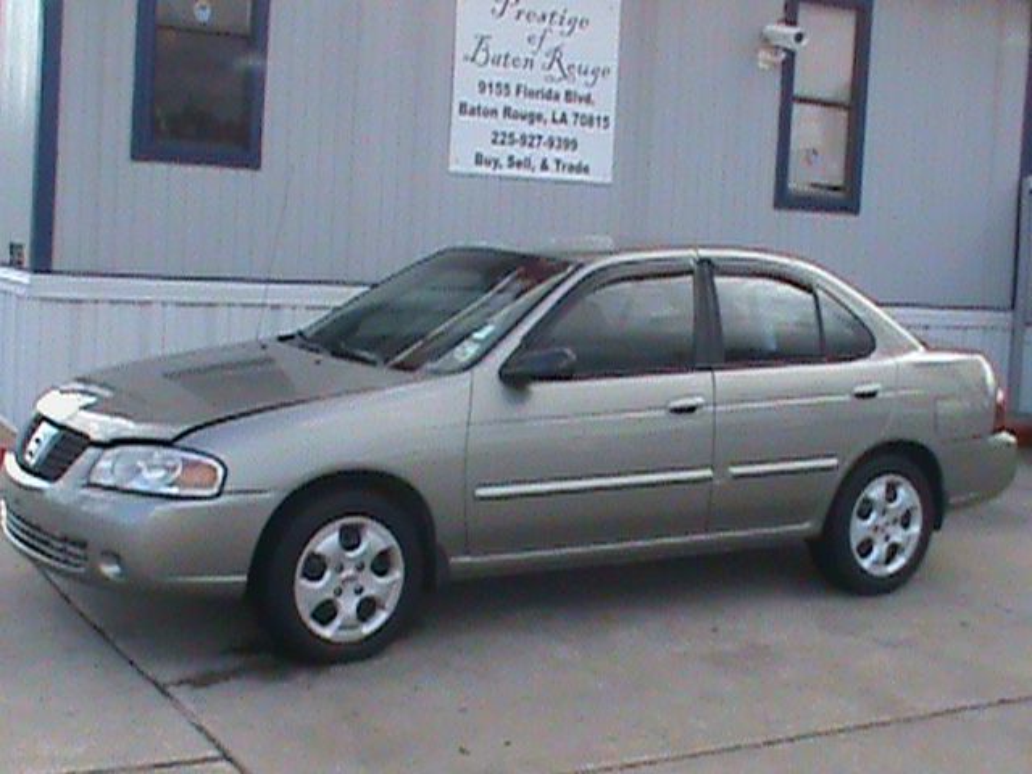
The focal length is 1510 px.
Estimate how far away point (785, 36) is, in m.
11.289
